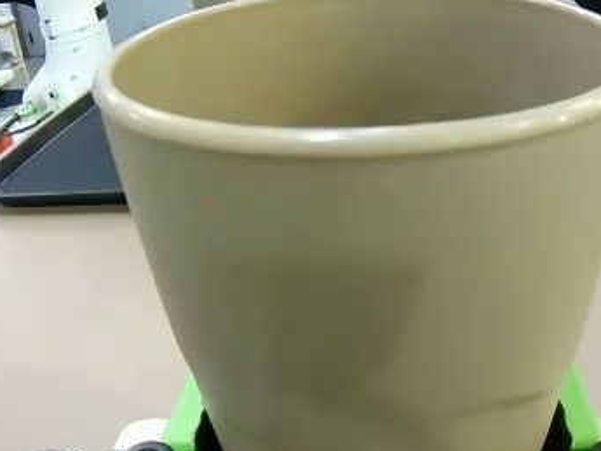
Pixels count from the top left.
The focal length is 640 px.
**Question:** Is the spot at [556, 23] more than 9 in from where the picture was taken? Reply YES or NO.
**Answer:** NO.

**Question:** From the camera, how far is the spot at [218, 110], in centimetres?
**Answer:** Close to 11.4 cm.

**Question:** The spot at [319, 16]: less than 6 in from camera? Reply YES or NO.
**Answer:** YES.

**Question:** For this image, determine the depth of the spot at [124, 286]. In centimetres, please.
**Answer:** I'd say 32.9 cm.

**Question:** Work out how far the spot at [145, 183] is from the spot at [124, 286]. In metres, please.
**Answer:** It's about 0.271 m.

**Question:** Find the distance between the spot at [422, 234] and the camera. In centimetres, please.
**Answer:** 6.3 cm from the camera.

